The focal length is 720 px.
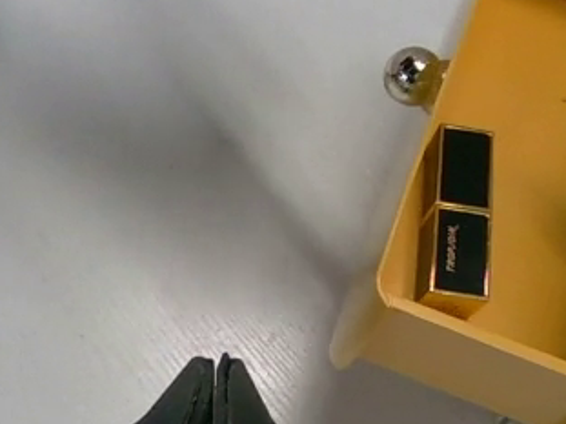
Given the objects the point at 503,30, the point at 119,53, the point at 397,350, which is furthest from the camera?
the point at 119,53

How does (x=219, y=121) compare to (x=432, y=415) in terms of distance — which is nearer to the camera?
(x=432, y=415)

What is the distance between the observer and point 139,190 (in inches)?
16.03

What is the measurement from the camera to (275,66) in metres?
0.45

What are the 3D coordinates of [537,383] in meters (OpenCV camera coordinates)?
(0.079, 0.053, 0.220)

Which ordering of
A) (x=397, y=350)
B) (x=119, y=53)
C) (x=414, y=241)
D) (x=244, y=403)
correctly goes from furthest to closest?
(x=119, y=53) > (x=414, y=241) > (x=397, y=350) > (x=244, y=403)

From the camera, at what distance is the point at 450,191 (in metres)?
0.29

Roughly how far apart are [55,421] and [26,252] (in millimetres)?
95

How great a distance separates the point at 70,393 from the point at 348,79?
9.88 inches

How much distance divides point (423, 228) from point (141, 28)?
252 mm

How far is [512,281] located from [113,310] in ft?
0.66

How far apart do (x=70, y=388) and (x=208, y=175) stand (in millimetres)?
143

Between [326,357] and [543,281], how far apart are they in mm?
124

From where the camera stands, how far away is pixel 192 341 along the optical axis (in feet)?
1.22

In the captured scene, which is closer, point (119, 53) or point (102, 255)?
point (102, 255)

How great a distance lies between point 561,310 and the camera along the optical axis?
29.3cm

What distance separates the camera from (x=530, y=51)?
348 mm

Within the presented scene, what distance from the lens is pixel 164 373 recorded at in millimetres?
362

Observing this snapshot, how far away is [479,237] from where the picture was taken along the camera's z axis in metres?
0.28

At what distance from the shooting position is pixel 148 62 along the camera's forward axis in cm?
44.6

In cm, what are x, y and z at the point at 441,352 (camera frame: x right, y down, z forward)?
(4.9, 4.4, 22.2)

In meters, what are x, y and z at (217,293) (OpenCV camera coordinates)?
(-0.036, 0.045, 0.384)

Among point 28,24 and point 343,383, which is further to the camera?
point 28,24
